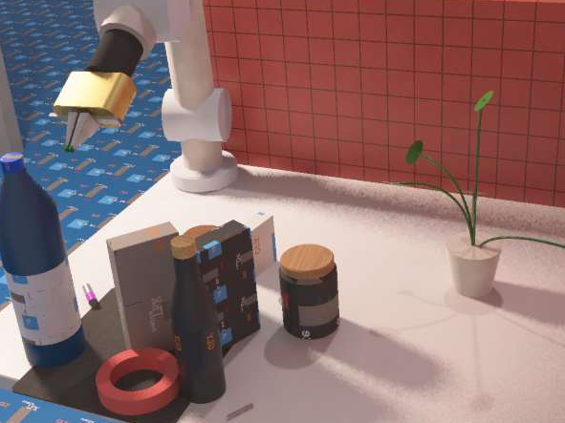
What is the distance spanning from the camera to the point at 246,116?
5.762 feet

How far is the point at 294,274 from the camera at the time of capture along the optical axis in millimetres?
1231

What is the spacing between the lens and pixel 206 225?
1337mm

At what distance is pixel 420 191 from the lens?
1.66 metres

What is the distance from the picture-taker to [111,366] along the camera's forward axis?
121.6cm

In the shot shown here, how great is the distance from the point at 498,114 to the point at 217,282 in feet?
2.02

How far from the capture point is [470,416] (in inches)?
44.17

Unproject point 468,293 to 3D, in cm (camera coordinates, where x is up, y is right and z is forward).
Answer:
(-12.2, 27.7, 134.5)

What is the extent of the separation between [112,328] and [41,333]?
0.13m

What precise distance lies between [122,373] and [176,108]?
60.3 cm

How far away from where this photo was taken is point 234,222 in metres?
1.24

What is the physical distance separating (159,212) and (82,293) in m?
0.28

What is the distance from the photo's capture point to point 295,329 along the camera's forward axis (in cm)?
127.5

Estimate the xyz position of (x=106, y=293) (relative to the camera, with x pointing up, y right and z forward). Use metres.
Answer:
(-0.132, -0.282, 1.422)

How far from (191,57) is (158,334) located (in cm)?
57.1

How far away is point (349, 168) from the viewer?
1713mm

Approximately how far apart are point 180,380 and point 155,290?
0.13 m

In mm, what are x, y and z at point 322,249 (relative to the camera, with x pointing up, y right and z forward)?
(-54, 57, 1271)
